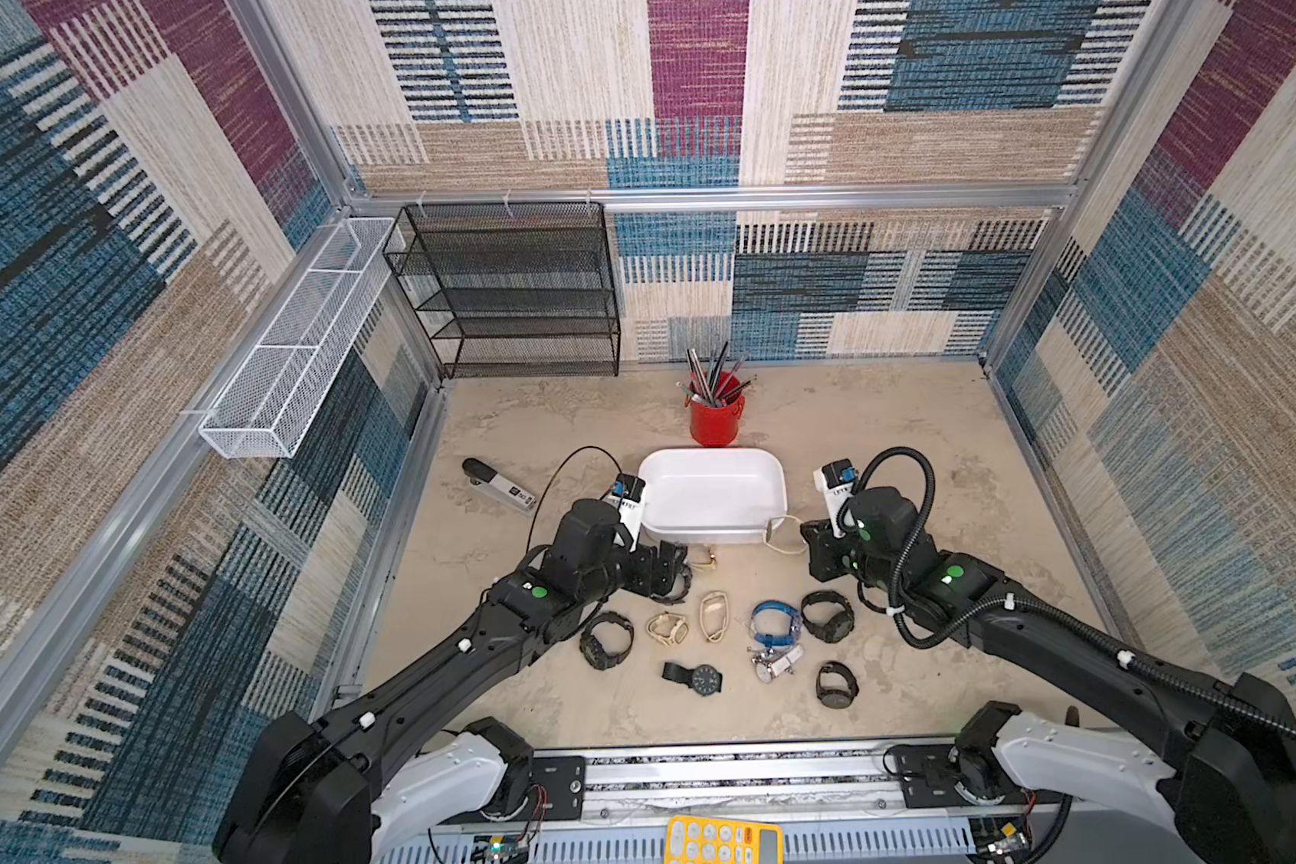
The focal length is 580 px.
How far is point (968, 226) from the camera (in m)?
1.03
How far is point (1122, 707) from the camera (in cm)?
46.6
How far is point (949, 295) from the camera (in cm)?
115.3
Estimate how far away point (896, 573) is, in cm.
60.3
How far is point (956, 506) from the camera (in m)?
1.02
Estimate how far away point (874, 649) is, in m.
0.87
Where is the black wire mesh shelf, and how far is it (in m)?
(496, 290), 1.123 m
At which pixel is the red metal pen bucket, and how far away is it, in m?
(716, 423), 1.108 m
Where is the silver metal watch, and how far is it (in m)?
(769, 665), 0.821 m
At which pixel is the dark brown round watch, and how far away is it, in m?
(831, 698), 0.799 m
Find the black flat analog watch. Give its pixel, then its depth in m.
(704, 679), 0.832 m
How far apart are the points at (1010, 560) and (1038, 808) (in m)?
0.35
